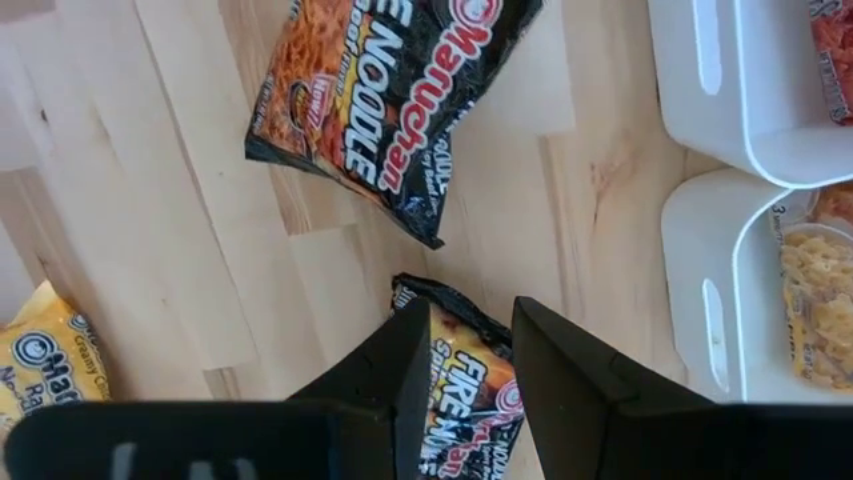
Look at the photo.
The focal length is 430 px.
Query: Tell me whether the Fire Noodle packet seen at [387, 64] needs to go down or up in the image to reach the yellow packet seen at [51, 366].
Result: down
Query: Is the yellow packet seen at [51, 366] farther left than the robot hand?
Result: yes
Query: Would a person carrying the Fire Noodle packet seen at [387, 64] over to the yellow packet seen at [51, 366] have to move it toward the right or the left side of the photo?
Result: left
